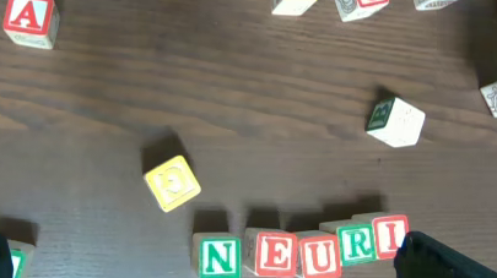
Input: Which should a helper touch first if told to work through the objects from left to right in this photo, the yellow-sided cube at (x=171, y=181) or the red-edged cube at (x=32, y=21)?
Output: The red-edged cube
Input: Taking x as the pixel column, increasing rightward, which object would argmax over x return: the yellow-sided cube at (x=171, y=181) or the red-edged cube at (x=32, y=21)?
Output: The yellow-sided cube
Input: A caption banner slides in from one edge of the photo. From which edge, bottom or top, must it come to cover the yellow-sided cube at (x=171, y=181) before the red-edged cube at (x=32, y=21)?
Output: Bottom
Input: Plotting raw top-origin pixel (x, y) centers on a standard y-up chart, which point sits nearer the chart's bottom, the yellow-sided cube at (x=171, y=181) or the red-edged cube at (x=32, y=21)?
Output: The red-edged cube
